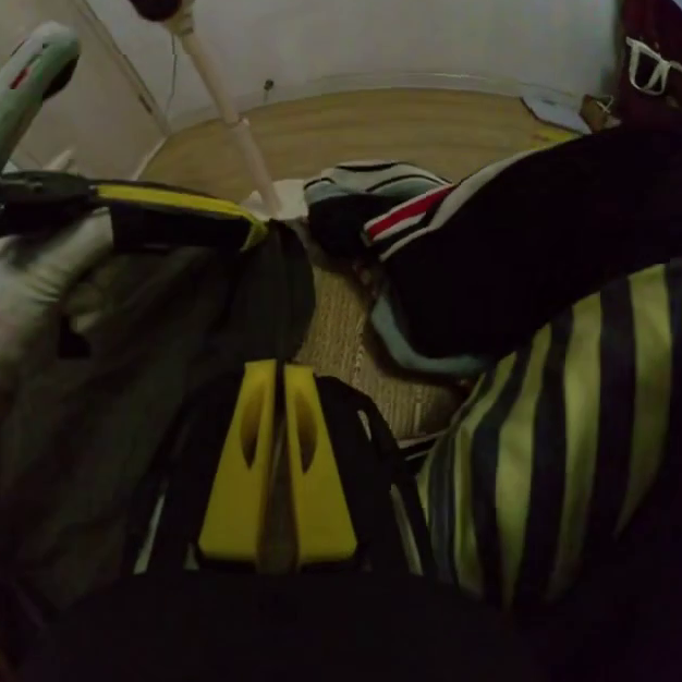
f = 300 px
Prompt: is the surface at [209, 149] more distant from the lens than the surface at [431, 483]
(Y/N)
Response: Y

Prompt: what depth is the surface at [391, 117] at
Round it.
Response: about 159 centimeters

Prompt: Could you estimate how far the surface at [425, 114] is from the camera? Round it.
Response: about 157 centimeters

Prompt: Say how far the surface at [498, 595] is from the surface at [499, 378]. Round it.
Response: about 12 centimeters

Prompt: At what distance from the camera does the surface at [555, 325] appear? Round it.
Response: about 15 centimeters

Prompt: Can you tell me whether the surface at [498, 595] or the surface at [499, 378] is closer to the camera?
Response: the surface at [498, 595]

